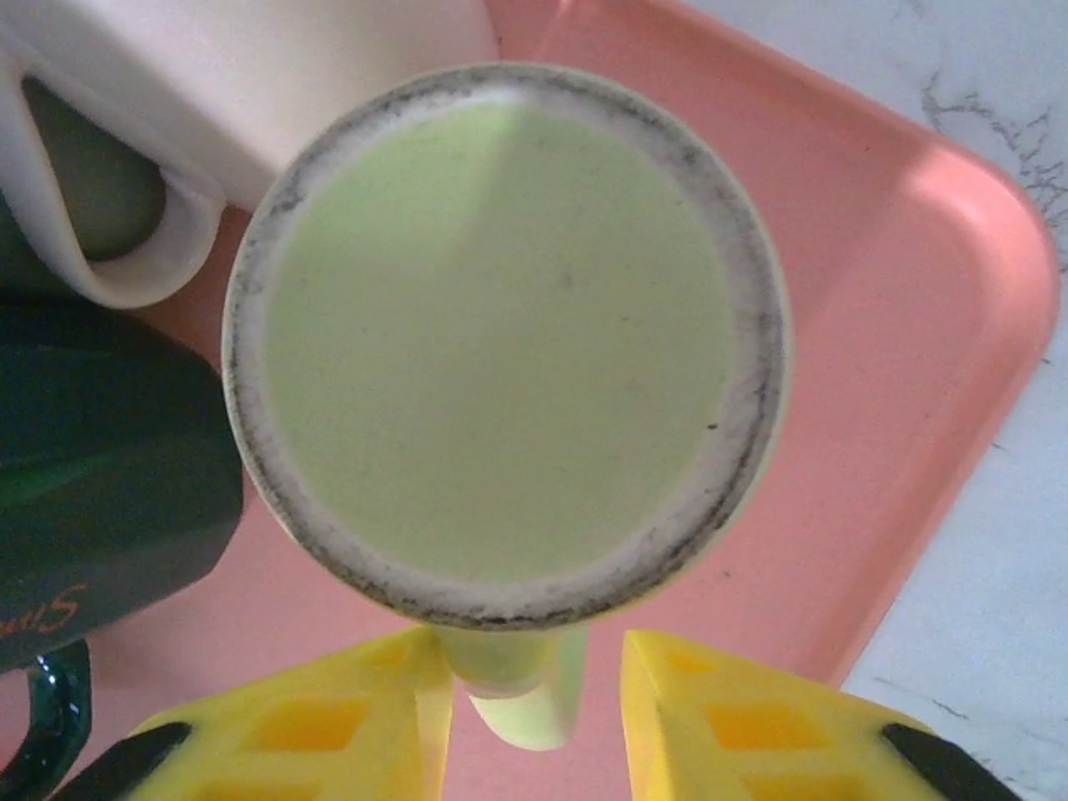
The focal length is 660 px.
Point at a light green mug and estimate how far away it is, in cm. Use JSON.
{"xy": [506, 337], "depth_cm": 6.5}
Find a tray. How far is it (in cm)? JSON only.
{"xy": [921, 266], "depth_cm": 15.8}
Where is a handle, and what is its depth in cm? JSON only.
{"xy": [57, 676], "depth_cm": 16.3}
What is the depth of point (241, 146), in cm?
10.8
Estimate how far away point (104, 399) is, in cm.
13.2
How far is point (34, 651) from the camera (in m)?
0.123
